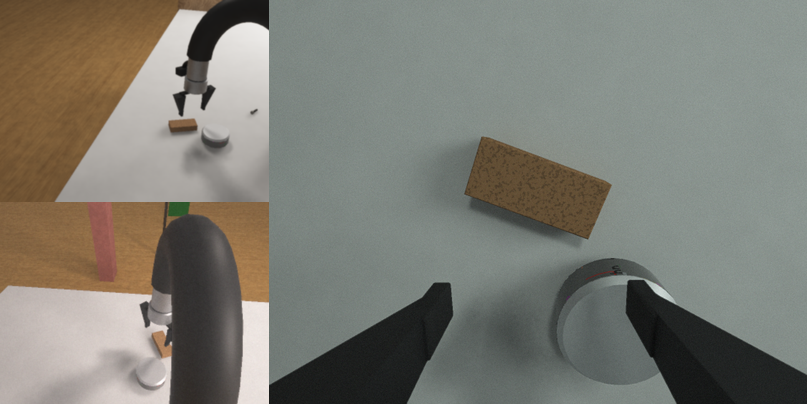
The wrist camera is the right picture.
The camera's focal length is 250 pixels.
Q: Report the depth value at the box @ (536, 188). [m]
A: 0.165 meters or so.
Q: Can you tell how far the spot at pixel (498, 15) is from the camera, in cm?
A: Somewhere near 16.3 centimeters.
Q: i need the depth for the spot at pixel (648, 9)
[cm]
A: Around 15.8 centimeters.
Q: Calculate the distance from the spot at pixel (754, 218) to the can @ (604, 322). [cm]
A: About 13.2 centimeters, straight-line.
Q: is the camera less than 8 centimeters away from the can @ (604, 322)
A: no
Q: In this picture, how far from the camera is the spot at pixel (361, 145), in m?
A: I'd estimate 0.186 meters.
